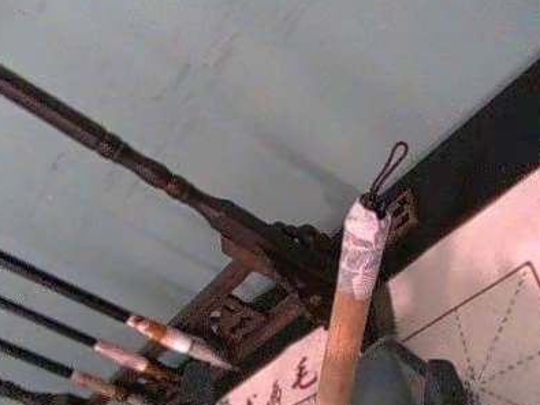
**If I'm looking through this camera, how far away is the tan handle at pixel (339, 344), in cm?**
20.0 centimetres

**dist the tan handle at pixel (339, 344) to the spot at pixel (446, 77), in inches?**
9.7 inches

